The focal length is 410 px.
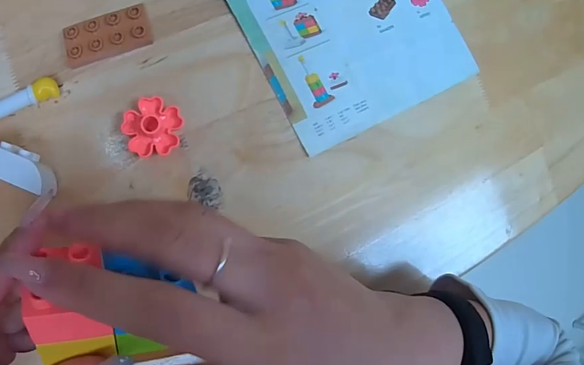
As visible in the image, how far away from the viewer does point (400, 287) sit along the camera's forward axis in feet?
1.01

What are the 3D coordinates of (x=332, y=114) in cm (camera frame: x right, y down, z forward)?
(3.0, -4.9, 30.0)

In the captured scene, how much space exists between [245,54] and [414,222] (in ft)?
0.59

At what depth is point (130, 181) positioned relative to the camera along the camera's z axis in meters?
0.27

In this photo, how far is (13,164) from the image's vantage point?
0.716 feet

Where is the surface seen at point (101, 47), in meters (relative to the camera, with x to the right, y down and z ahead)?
(-0.132, -0.097, 0.257)

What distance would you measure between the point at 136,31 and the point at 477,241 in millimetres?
316

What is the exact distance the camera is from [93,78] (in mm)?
265

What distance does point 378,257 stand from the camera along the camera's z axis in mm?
301

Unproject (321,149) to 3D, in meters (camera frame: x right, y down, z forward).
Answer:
(0.021, -0.024, 0.297)

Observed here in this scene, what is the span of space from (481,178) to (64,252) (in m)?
0.32

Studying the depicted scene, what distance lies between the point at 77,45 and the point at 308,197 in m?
0.20

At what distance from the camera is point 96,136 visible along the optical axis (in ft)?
0.86

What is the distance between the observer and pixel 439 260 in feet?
1.03

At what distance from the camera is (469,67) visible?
0.33 metres

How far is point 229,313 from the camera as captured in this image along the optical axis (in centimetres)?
12.3
